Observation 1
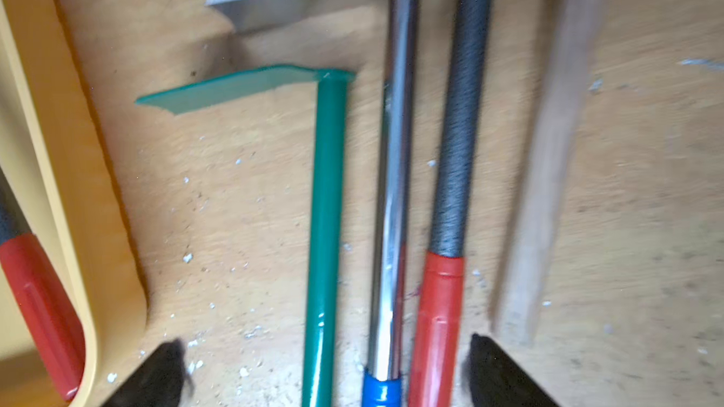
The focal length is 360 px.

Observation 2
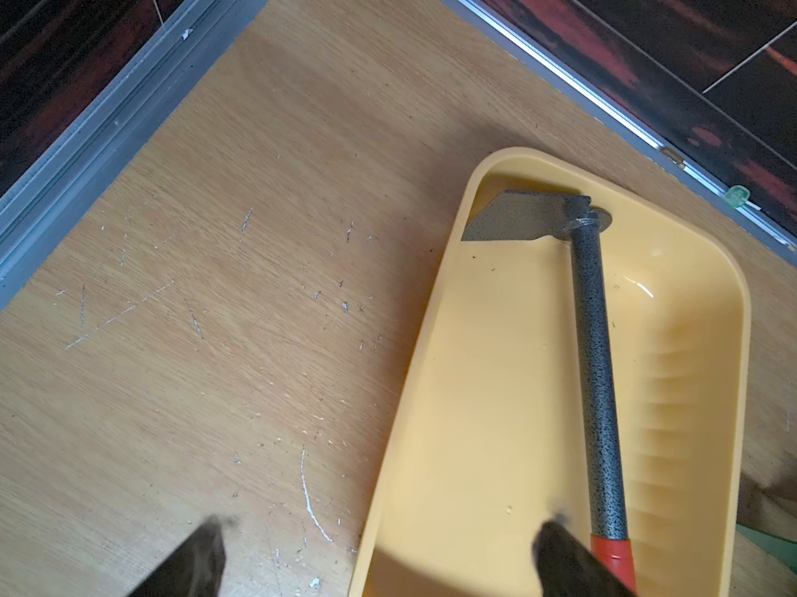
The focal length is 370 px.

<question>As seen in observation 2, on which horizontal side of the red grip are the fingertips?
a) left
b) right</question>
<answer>a)</answer>
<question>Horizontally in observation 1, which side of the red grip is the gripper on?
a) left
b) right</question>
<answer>b)</answer>
